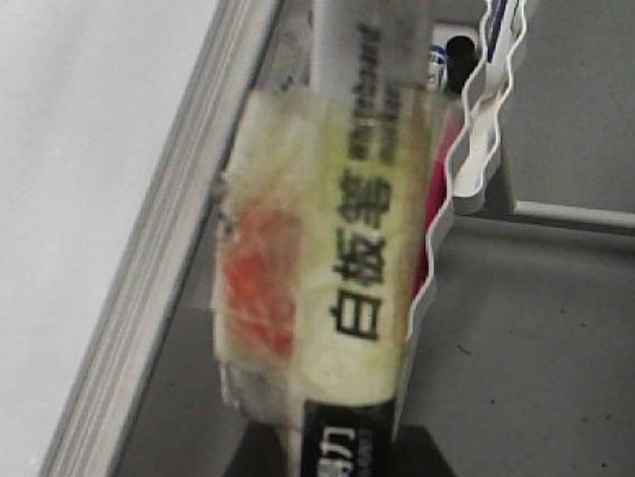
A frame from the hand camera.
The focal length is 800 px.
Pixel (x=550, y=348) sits 106.2 cm from the camera.
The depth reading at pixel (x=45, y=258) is 22.4 cm.
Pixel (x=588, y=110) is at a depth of 117.9 cm.
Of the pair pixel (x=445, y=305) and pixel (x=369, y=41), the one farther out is pixel (x=445, y=305).
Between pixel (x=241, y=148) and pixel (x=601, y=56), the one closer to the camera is pixel (x=241, y=148).
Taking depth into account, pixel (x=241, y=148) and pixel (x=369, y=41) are 2.1 cm apart.
